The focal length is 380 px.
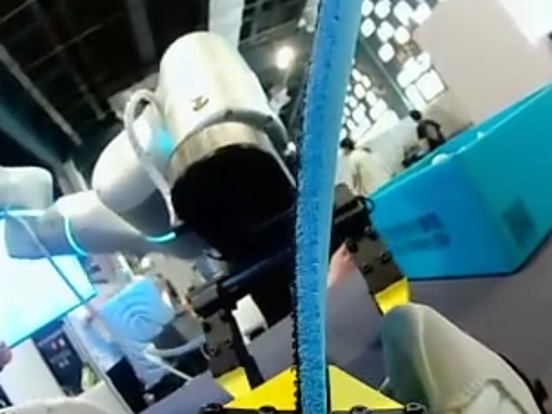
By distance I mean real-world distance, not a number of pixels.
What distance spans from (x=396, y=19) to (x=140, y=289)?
6.37 m

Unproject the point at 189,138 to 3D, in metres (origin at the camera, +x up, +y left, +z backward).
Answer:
(0.041, 0.052, -0.224)

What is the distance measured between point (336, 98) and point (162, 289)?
3.34 metres

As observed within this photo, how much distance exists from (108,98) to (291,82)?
3.69 metres

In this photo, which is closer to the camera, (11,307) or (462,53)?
(11,307)

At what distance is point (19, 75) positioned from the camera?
4.78 m

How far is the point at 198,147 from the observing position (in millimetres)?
214

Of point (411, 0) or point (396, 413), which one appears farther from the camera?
point (411, 0)

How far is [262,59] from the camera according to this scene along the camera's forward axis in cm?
759.4

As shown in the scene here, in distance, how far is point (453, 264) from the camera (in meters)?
0.43

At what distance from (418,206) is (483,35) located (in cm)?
585.4

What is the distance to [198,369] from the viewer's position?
2497 millimetres

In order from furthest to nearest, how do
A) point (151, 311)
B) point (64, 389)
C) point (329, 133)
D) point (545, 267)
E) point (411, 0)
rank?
point (411, 0) > point (64, 389) > point (151, 311) > point (545, 267) > point (329, 133)

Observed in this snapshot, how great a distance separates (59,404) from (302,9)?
26.280ft

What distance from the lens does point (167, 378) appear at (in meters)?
2.81

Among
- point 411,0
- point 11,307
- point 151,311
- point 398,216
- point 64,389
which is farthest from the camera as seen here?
point 411,0

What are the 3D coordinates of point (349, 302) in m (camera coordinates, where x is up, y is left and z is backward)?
(-0.168, -0.128, -0.649)

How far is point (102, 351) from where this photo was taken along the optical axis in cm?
306.7

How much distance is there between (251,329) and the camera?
162.5 cm

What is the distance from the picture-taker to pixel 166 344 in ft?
8.20

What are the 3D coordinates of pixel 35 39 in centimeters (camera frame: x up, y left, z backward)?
(257.8, 372.5, -458.5)

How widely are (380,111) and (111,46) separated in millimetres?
5258

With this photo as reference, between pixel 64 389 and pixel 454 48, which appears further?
pixel 454 48
